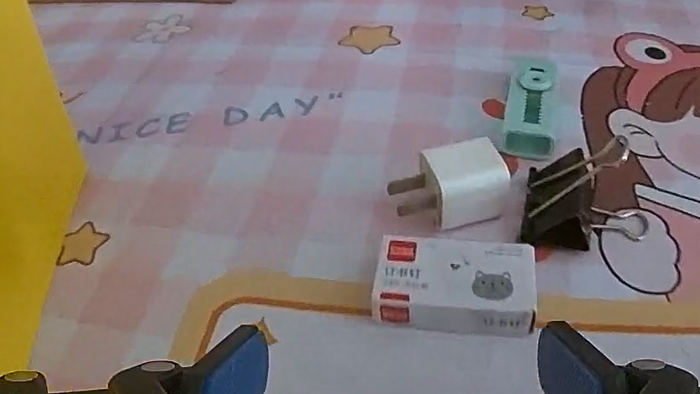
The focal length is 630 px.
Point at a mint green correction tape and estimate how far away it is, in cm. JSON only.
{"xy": [531, 107], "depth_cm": 28.2}
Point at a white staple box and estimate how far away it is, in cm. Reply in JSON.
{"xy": [455, 286], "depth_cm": 20.8}
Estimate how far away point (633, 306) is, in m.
0.216
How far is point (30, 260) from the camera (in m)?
0.209
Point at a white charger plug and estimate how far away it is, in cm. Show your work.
Location: (461, 183)
Edge pixels: (440, 146), (459, 227)
Size in pixels = √((459 − 440)² + (227 − 146)²) = 83 px
Real size ≈ 3.2 cm
Depth = focal length × real size ÷ size in pixels = 630 × 3.2 ÷ 83 = 24.3 cm
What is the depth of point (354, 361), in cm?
20.2
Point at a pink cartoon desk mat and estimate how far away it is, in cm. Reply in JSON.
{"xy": [250, 75], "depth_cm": 33.0}
